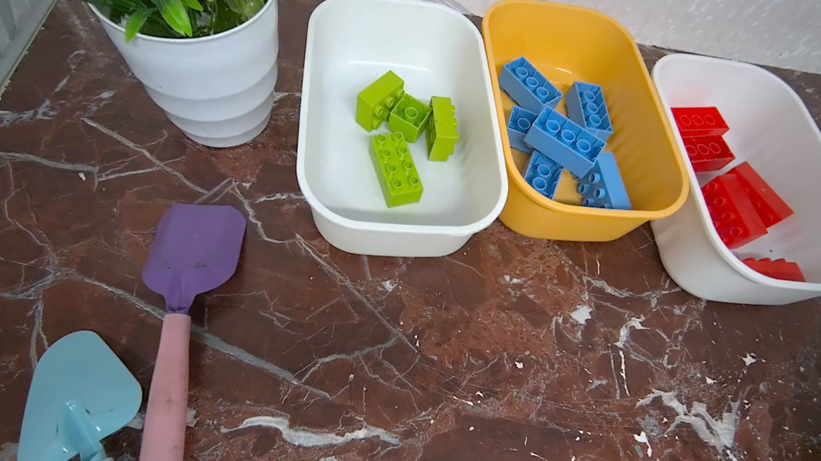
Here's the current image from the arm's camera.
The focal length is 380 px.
[request] Which would the camera see as farther away: the flower pot or the yellow tub at (574, 43)?
[reply] yellow tub
[request] Work out which of the purple scoop and the white tub at (369, 33) is closer to the camera.
[reply] purple scoop
